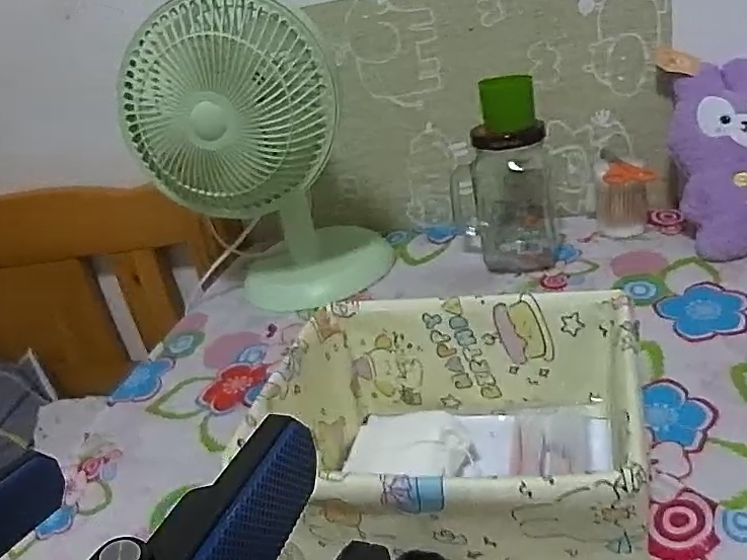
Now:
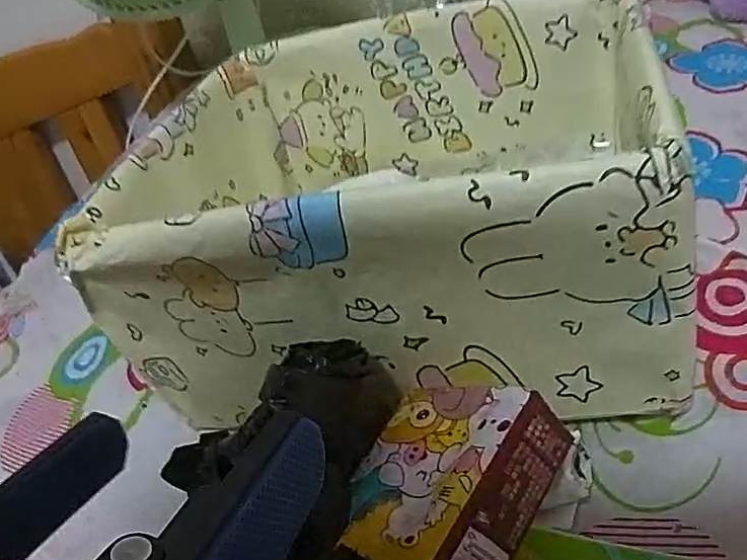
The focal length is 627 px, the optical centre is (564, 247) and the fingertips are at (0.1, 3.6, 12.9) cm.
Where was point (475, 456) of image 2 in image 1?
out of view
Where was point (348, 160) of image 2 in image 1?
[406, 394]
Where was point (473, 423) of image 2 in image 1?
out of view
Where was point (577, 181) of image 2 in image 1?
[580, 486]
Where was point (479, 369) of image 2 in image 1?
out of view
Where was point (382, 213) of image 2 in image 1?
[466, 494]
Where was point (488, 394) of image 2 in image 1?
out of view
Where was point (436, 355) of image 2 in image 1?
out of view
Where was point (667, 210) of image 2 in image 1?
[631, 500]
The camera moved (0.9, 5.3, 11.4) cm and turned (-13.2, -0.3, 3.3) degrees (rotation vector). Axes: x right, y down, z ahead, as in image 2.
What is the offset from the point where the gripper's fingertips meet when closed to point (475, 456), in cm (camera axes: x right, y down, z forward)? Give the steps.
In image 1: out of view, so can't triangulate
Depth by eye ≈ 14.1 cm
Right of the camera ≈ -2.1 cm
Down from the camera ≈ 4.9 cm
From the fingertips = (right, down, depth) - fingertips = (-2.1, 4.9, 14.1) - (0.1, 3.6, 12.9) = (-2.2, 1.3, 1.2) cm
Between the fingers? maybe
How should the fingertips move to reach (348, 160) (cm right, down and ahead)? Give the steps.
In image 1: (406, 394)
Lens distortion: too large to triangulate
Depth by eye ≈ 29.9 cm
Right of the camera ≈ -10.8 cm
Down from the camera ≈ -4.4 cm
From the fingertips = (right, down, depth) - fingertips = (-10.8, -4.4, 29.9) - (0.1, 3.6, 12.9) = (-10.9, -8.0, 17.0) cm
Between the fingers? no
